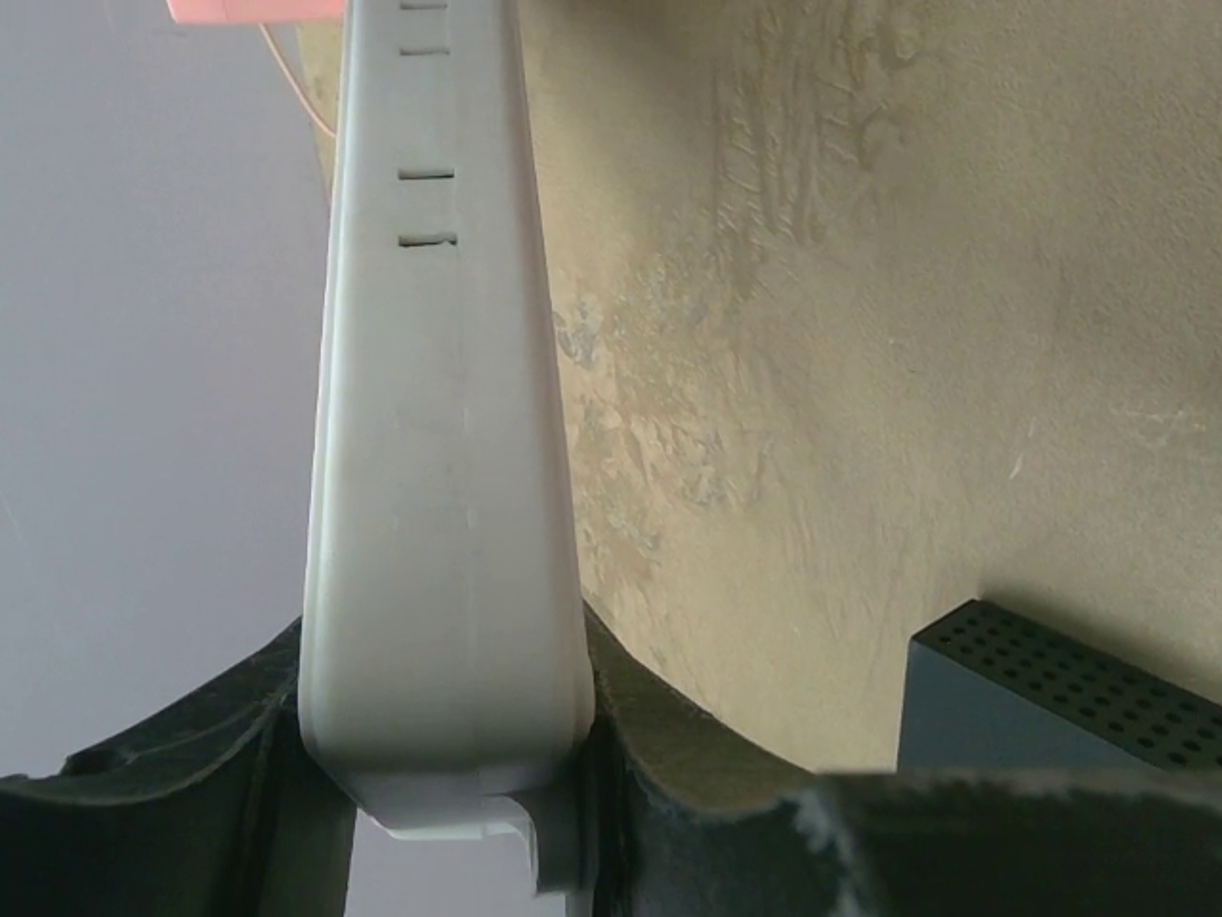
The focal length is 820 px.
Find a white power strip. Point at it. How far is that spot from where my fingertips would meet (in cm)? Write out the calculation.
Where the fingertips would meet: at (464, 600), depth ≈ 14.8 cm
White power strip: at (443, 654), depth ≈ 8.7 cm
Forward = object depth - fingertip depth = 8.7 - 14.8 = -6.1 cm
Right of the fingertips ≈ 0.1 cm
Down from the fingertips ≈ -0.4 cm
Straight-line distance = sqrt(forward^2 + right^2 + down^2) = sqrt((-6.1)^2 + 0.1^2 + (-0.4)^2) = 6.1 cm
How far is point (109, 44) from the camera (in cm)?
44.4
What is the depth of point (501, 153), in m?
0.12
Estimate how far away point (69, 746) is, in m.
0.56
